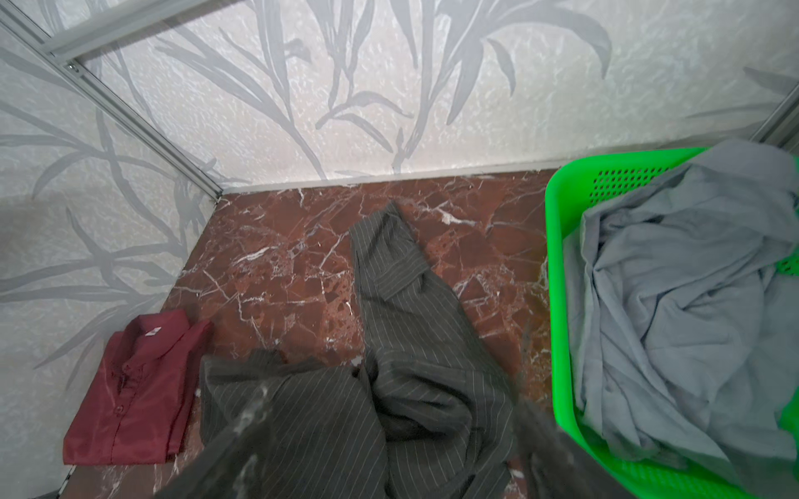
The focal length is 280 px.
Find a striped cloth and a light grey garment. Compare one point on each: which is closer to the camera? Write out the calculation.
Striped cloth: at (398, 427), depth: about 38.6 cm
Light grey garment: at (683, 342), depth: about 31.6 cm
Comparison: 31.6 < 38.6
Closer: light grey garment
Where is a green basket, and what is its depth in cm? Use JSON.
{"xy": [600, 177], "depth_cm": 40.0}
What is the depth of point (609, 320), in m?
0.33
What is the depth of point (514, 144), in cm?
54.5
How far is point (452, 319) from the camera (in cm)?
42.4
